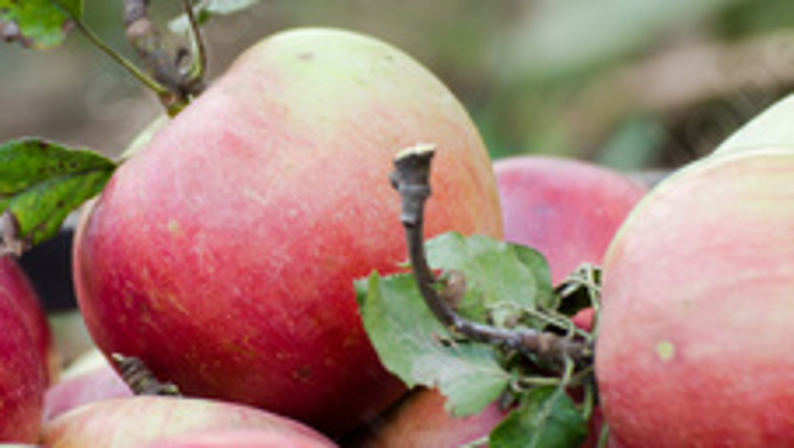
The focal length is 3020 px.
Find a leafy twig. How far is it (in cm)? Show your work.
Location: (442, 309)
Opposite edges: (393, 166), (550, 372)
Size in pixels = sqrt((550 - 393)^2 + (372 - 166)^2) = 259 px
Actual size: about 4.7 cm
Depth = focal length * actual size / size in pixels = 3020 * 4.7 / 259 = 54.8 cm
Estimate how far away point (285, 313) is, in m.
0.586
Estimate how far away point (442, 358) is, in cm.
55.5
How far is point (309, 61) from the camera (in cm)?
60.6
